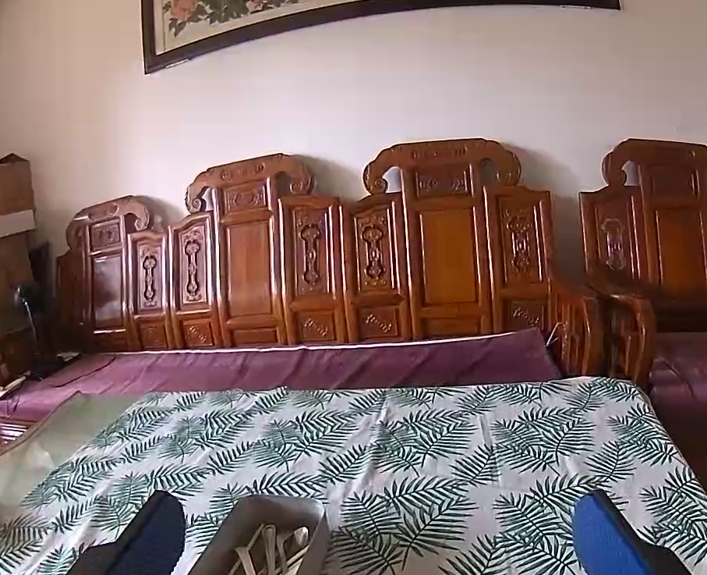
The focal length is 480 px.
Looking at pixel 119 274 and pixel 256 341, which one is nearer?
pixel 256 341

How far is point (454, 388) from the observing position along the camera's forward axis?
912 mm

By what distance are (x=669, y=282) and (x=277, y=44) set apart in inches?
62.91

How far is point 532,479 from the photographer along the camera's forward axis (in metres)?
0.601

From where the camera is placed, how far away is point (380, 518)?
1.862 ft

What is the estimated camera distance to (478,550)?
1.589 feet

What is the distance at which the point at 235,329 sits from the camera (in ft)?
5.693

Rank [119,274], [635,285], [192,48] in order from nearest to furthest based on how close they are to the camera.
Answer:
[635,285] < [192,48] < [119,274]

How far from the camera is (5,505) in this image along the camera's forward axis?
0.640m

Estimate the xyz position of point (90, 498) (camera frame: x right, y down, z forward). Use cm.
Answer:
(-45.2, 33.3, 66.4)

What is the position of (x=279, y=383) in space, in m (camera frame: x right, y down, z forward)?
(-0.211, 0.268, 1.331)

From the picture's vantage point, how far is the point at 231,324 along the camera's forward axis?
1.739 meters

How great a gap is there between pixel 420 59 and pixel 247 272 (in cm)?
97.1

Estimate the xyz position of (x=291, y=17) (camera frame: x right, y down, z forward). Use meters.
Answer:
(-0.236, -1.004, 1.565)

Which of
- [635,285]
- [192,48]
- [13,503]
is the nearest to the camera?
[13,503]

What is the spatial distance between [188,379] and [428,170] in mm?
1025

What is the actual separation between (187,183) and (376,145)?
75.6 centimetres

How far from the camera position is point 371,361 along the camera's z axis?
4.610 feet

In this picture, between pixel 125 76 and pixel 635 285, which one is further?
pixel 125 76

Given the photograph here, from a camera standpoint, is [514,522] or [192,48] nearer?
[514,522]

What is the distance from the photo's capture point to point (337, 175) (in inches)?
65.76

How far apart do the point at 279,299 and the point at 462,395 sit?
0.948 meters

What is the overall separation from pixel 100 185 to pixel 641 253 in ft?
7.065
